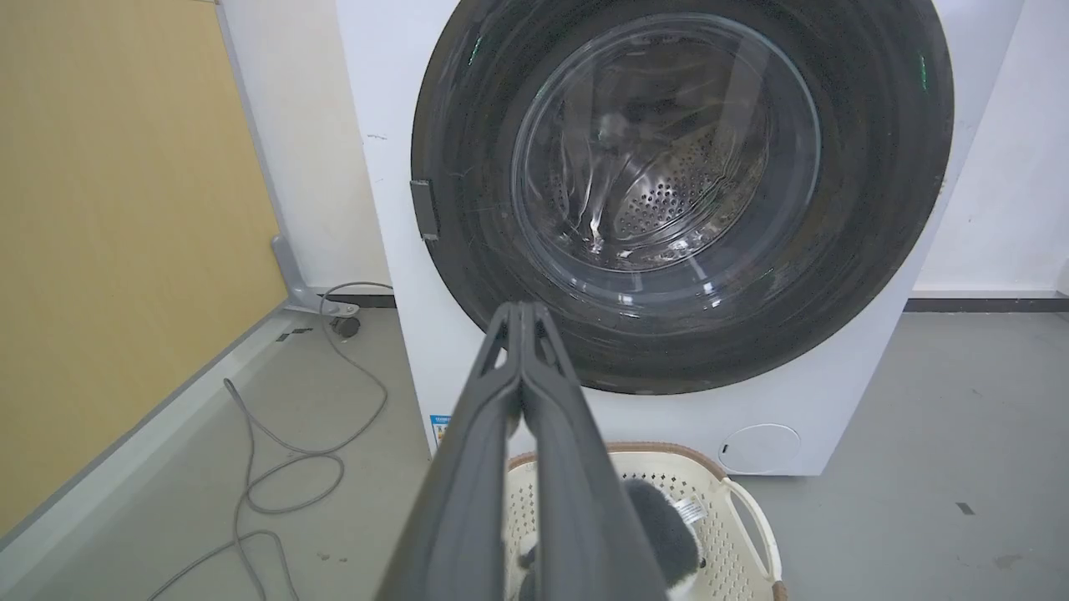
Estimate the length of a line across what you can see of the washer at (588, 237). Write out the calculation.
Physical size ≈ 60.2 cm
Endpoints: (383, 237), (931, 237)
Apparent size = 931 - 383 = 548 px
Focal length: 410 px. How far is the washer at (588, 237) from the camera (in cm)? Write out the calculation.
Distance = focal length * physical size / apparent size = 410 * 60.2 / 548 = 45.0 cm
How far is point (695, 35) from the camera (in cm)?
35.7
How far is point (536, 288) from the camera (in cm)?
48.2
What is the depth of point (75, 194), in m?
0.597
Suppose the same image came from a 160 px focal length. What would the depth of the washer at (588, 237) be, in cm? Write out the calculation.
Distance = focal length * physical size / apparent size = 160 * 60.2 / 548 = 17.6 cm
